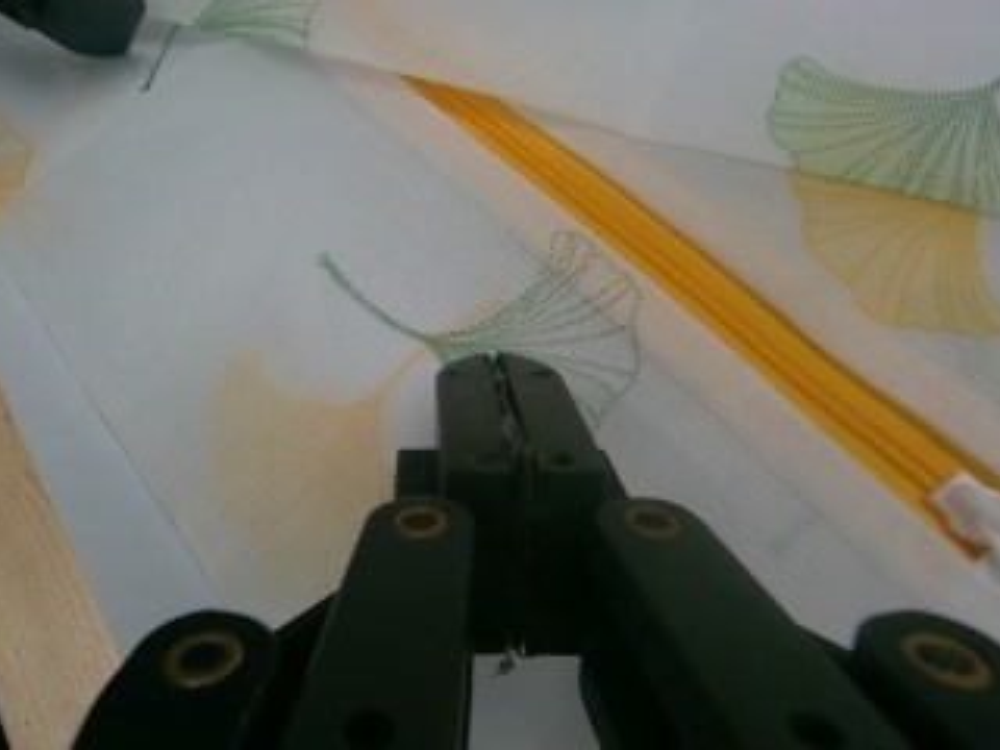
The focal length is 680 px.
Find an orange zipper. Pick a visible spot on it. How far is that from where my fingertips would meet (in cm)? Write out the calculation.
Where the fingertips would meet: at (490, 414), depth: about 11.2 cm
Orange zipper: at (695, 298), depth: about 11.4 cm
Ahead = object depth - fingertip depth = 11.4 - 11.2 = 0.2 cm
Right of the fingertips: about 3.5 cm
Down from the fingertips: about -1.9 cm
Straight-line distance = sqrt(ahead^2 + right^2 + down^2) = sqrt(0.2^2 + 3.5^2 + (-1.9)^2) = 4.0 cm
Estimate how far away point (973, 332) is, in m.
0.104
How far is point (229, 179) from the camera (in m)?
0.144
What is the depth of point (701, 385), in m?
0.109
